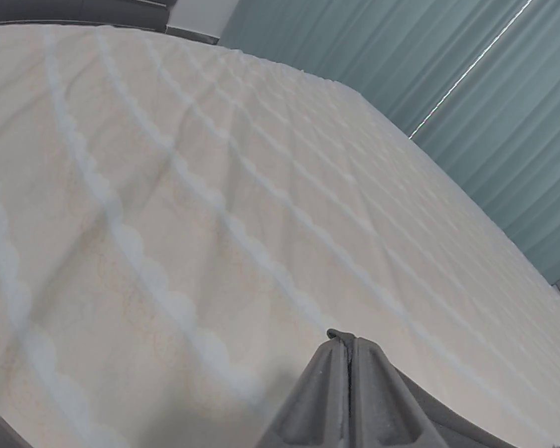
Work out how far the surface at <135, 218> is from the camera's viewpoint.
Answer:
180 mm.
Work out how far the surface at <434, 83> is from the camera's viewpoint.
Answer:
1129 mm.
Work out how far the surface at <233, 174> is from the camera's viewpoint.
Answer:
262 mm.
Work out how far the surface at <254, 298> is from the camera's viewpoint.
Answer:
184 mm.
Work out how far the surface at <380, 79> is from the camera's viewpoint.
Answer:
1314 mm.
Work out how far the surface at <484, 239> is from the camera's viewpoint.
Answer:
592 mm.
